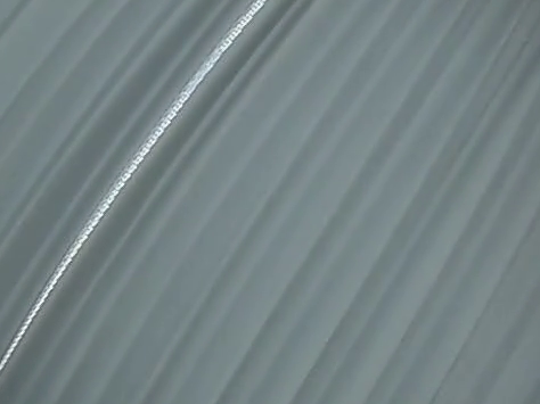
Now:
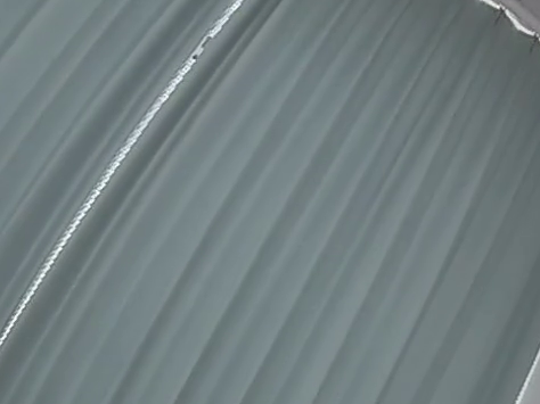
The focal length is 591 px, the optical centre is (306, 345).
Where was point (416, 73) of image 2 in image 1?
[512, 18]
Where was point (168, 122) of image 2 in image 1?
[247, 48]
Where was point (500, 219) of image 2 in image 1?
out of view
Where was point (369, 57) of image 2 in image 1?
out of view
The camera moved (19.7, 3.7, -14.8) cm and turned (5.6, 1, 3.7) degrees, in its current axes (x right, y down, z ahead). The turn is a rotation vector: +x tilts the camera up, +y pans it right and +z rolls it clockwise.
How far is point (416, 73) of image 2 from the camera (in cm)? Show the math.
In image 1: (512, 18)
Lens distortion: too large to triangulate
Estimated depth ≈ 207.6 cm
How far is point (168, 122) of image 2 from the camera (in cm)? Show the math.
In image 1: (247, 48)
Lens distortion: too large to triangulate
Estimated depth ≈ 180.3 cm
